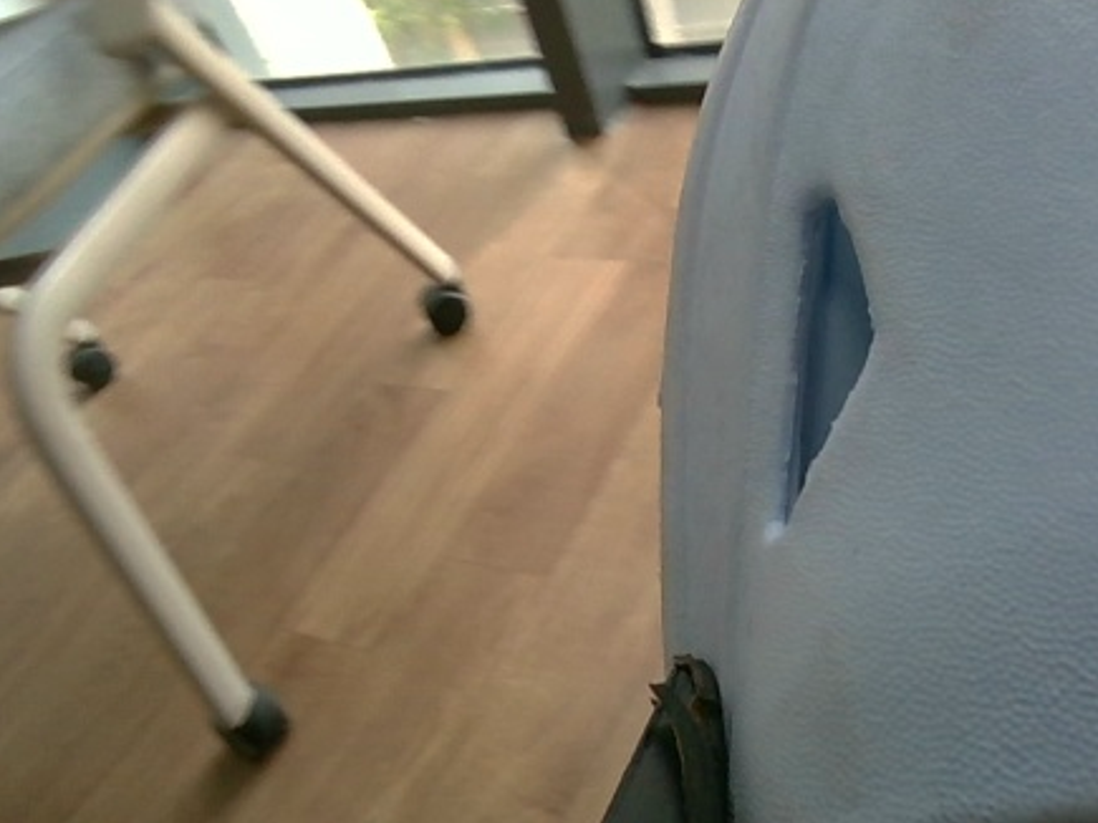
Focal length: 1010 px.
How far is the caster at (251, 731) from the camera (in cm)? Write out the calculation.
Real span ~ 5.0 cm
Endpoints: (232, 750), (279, 704)
Span in pixels = sqrt((279 - 232)**2 + (750 - 704)**2) = 66 px
Depth = focal length * real span / span in pixels = 1010 * 5.0 / 66 = 76.5 cm
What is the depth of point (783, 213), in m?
0.084
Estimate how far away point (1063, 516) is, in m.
0.062
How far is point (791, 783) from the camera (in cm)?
6.9
